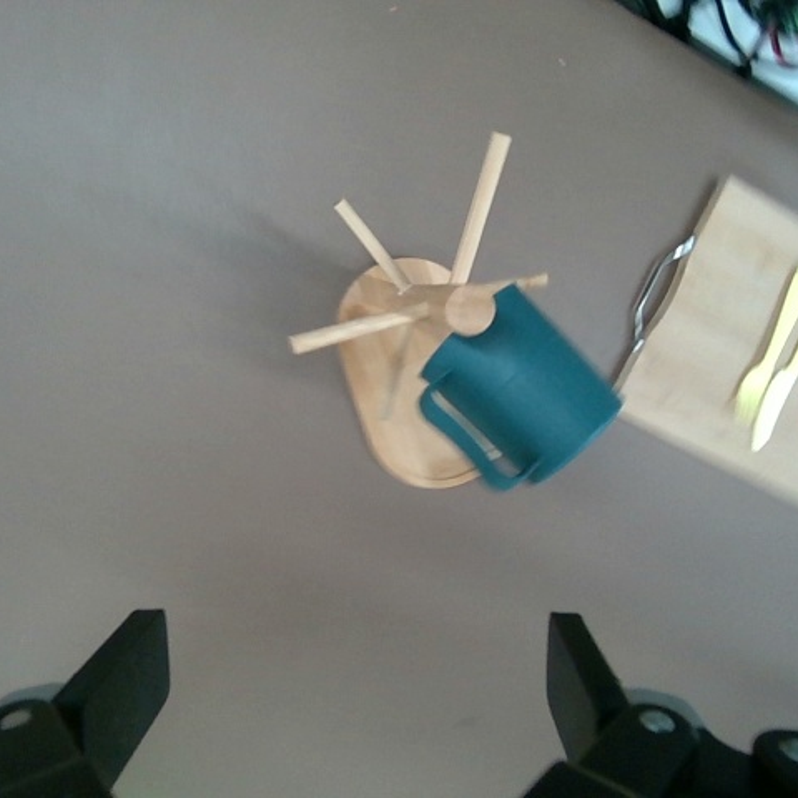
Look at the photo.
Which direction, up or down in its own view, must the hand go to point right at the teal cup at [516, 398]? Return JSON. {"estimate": "up"}
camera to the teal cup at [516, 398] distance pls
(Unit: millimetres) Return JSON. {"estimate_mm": 335}
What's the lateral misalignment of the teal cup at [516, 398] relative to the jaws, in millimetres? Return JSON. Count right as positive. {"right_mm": 71}
